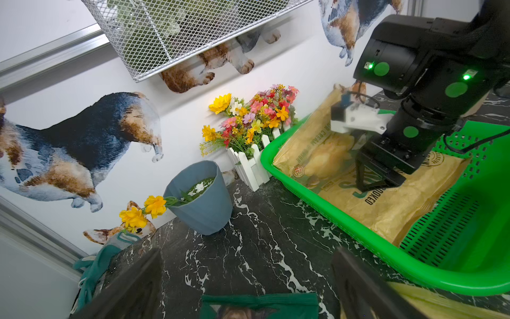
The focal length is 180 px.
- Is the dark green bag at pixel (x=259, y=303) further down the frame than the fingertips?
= yes
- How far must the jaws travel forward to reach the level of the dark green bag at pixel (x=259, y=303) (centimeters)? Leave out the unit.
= 8.4
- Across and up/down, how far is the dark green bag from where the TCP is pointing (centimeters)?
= right: 1.5, down: 22.2
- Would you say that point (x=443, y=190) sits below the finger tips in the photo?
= no
